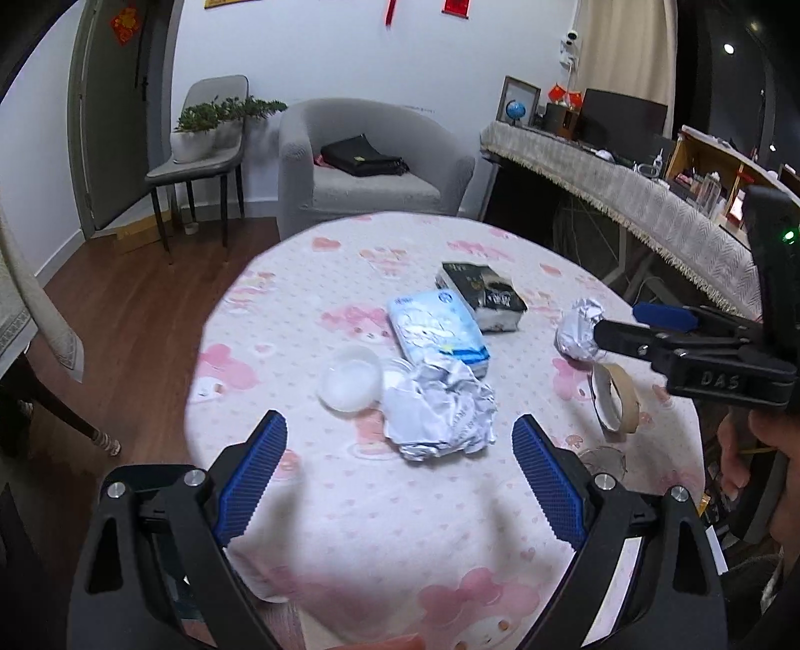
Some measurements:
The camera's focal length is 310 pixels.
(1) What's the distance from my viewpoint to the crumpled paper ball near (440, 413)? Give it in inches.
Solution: That's 5.6in.
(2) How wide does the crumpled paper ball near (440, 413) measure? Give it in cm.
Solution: Maybe 6.1cm.
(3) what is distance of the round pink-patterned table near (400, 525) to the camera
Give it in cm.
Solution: Maybe 12.6cm.
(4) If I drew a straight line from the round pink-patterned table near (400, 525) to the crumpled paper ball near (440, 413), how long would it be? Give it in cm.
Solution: Straight line: 5.9cm.
